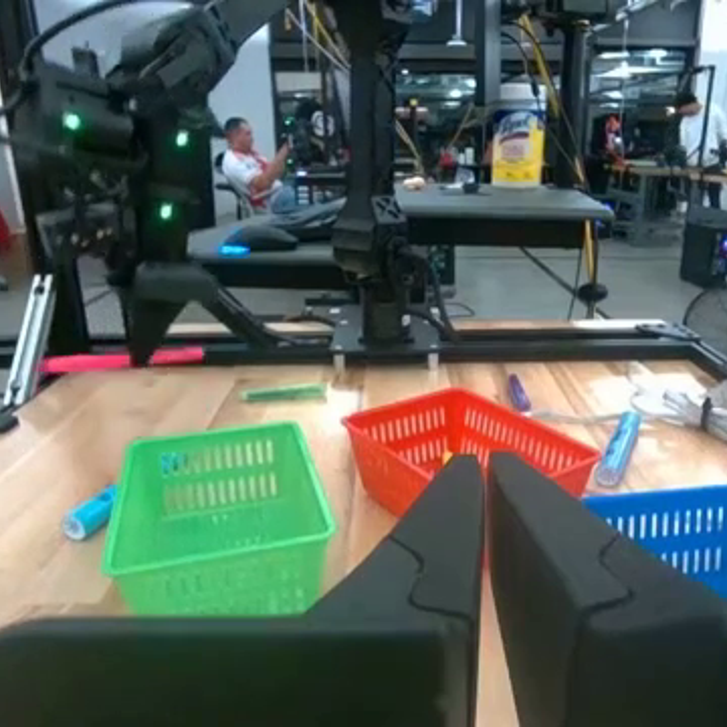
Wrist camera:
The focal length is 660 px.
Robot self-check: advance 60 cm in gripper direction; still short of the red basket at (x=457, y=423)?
no
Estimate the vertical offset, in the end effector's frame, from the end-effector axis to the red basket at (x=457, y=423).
down: 16.8 cm
